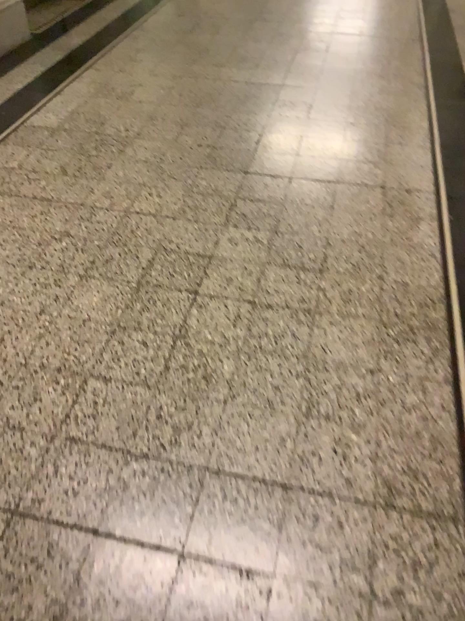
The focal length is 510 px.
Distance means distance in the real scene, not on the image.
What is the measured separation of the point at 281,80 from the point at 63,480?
8.78 feet

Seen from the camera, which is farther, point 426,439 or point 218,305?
point 218,305

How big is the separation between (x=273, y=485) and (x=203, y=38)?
3.37 meters

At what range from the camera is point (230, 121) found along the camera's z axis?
269cm

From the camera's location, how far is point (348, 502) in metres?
1.20

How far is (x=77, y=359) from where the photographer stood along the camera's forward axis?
1.51m

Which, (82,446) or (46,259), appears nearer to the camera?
(82,446)

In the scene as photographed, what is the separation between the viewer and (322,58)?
11.1ft

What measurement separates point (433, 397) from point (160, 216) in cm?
122

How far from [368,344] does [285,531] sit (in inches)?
24.9

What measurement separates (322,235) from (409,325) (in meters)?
0.52

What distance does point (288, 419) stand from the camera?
53.6 inches

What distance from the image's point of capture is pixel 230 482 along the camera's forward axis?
4.04 feet

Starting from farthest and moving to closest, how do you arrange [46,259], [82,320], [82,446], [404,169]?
[404,169]
[46,259]
[82,320]
[82,446]

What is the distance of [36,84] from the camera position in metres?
3.06

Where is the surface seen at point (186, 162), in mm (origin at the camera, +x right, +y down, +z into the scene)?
(-208, -651, 2371)

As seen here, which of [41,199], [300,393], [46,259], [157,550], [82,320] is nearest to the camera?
[157,550]

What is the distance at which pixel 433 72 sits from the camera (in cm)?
322

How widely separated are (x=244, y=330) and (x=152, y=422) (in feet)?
1.37

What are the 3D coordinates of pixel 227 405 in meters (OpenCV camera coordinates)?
(-0.01, 0.27, 1.40)

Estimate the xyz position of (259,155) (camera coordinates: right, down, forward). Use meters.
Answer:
(0.13, -0.70, 2.42)

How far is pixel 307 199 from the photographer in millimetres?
2146

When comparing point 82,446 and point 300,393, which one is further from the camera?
point 300,393
